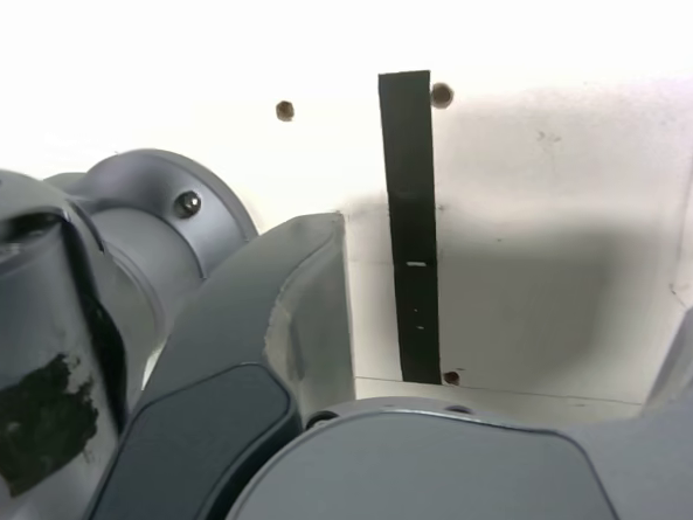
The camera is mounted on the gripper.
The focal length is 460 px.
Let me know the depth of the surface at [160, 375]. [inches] 2.9
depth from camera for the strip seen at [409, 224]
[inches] 7.8
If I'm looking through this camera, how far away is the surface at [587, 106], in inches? 6.4
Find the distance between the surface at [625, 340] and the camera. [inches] 7.8
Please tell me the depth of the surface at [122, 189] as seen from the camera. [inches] 8.0
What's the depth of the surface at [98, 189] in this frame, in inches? 8.1
